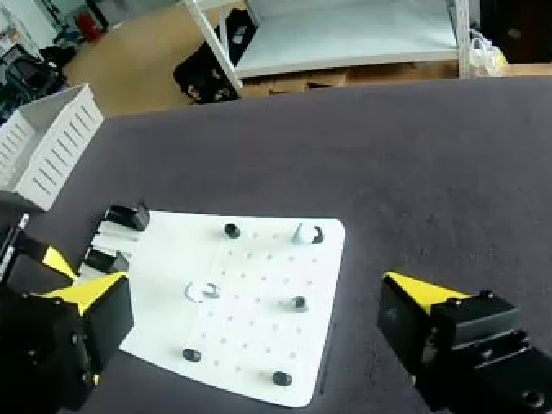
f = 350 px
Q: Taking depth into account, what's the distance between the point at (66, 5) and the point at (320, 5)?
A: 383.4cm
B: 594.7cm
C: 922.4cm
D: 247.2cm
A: A
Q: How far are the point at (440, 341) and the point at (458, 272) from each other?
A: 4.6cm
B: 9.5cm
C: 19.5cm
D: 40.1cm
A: C
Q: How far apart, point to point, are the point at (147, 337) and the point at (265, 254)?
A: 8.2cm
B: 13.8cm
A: B
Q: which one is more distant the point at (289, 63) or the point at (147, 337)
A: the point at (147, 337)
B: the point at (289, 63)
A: B
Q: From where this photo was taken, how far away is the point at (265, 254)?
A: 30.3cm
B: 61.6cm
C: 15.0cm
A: A
